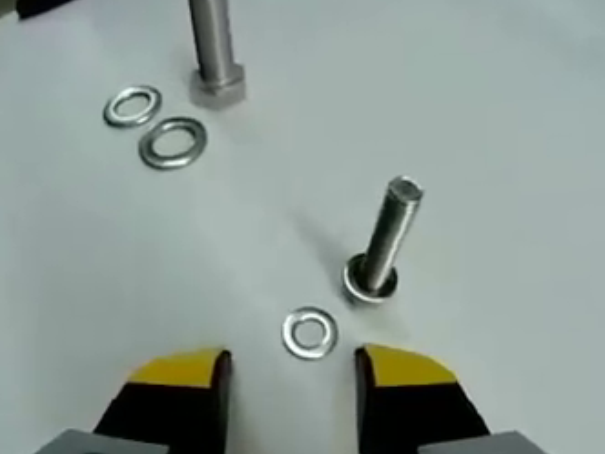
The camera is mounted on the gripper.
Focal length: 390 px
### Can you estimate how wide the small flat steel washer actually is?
Measured across, the small flat steel washer comes to 0.020 meters.

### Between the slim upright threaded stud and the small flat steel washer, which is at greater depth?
Comparing the small flat steel washer and the slim upright threaded stud, the more distant object is the small flat steel washer.

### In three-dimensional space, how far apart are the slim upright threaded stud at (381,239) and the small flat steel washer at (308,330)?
In the real scene, the slim upright threaded stud and the small flat steel washer are separated by 0.048 meters, point to point.

